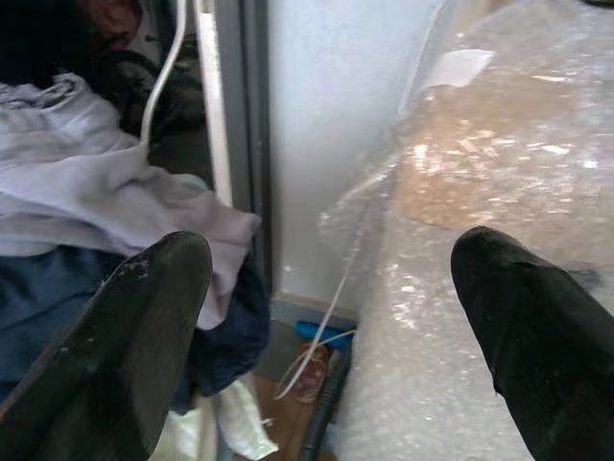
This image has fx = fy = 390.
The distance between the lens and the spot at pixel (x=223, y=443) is 39.2cm.
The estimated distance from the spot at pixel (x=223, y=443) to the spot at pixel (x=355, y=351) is 20.7cm.
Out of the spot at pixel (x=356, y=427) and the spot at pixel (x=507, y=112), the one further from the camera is the spot at pixel (x=356, y=427).
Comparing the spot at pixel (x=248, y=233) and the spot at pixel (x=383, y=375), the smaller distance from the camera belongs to the spot at pixel (x=383, y=375).
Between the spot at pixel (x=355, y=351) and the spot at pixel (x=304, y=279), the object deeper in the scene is the spot at pixel (x=304, y=279).
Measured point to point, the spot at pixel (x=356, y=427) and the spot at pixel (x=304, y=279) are 66.6cm apart.
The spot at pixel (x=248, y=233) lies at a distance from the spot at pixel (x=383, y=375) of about 15.1cm.
